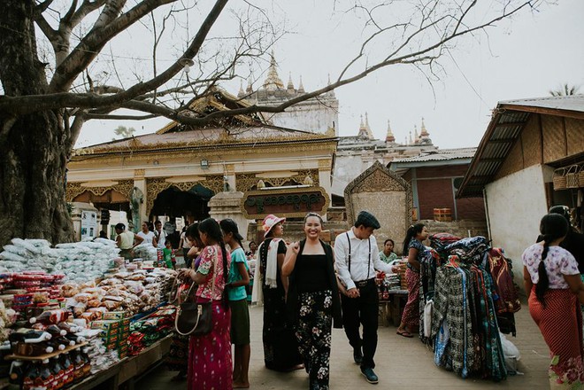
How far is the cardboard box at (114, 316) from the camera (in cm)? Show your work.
Opposite edges: (102, 315), (126, 315)
True span ≈ 23.0 cm
Span in the image = 126 − 102 = 24 px
Focal length ≈ 350 px
Depth = focal length × true span ÷ span in the image = 350 × 23.0 ÷ 24 = 335.4 cm
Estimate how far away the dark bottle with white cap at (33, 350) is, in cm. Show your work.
Opposite edges: (11, 350), (54, 348)
True span ≈ 29.3 cm
Span in the image = √((54 − 11)² + (350 − 348)²) = 43 px
Depth = focal length × true span ÷ span in the image = 350 × 29.3 ÷ 43 = 238.5 cm
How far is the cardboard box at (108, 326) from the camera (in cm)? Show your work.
Opposite edges: (90, 325), (120, 325)
True span ≈ 27.1 cm
Span in the image = 120 − 90 = 30 px
Depth = focal length × true span ÷ span in the image = 350 × 27.1 ÷ 30 = 316.2 cm
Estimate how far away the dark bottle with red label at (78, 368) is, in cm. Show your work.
Opposite edges: (76, 350), (79, 380)
True span ≈ 23.3 cm
Span in the image = √((79 − 76)² + (380 − 350)²) = 30 px
Depth = focal length × true span ÷ span in the image = 350 × 23.3 ÷ 30 = 271.8 cm
